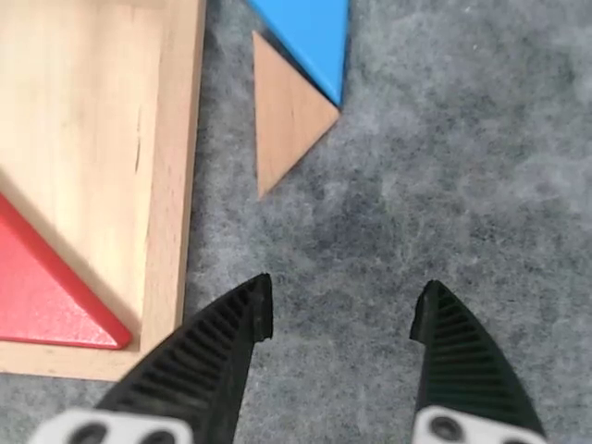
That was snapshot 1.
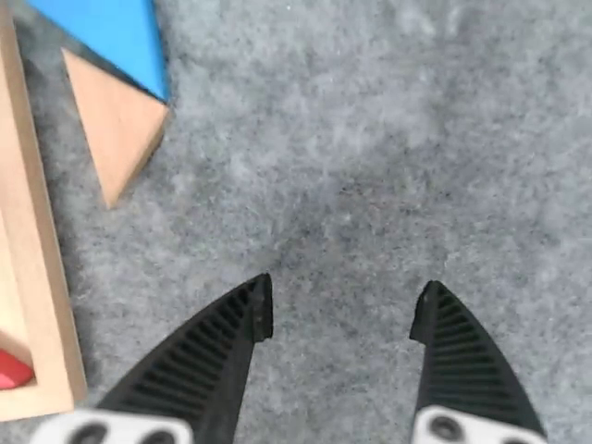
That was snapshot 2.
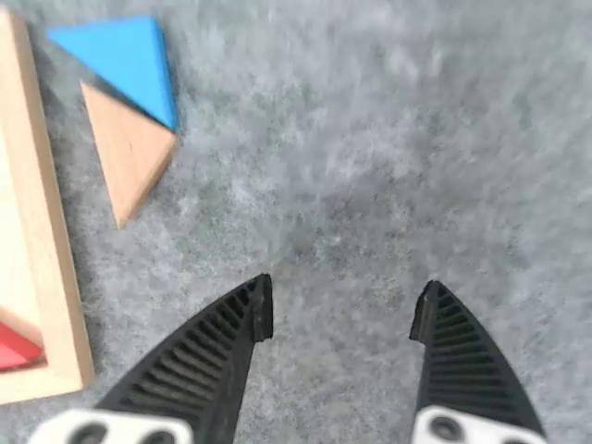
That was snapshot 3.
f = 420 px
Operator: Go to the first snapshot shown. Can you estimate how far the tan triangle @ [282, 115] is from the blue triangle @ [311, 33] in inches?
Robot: 1.0in
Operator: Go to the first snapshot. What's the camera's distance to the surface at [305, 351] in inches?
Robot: 5.4in
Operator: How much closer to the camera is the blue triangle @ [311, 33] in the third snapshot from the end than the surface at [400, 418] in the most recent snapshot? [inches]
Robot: 1.4in
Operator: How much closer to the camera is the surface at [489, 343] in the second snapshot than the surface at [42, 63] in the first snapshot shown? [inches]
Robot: 1.0in
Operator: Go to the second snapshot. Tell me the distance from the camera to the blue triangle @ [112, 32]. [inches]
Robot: 4.7in
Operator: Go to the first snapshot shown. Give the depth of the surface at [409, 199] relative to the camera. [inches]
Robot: 5.2in
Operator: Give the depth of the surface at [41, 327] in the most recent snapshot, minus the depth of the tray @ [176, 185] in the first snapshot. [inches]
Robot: 0.9in
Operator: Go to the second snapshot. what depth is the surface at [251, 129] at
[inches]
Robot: 5.2in
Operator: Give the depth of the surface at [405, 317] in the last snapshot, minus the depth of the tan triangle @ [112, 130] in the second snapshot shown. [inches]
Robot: 1.2in
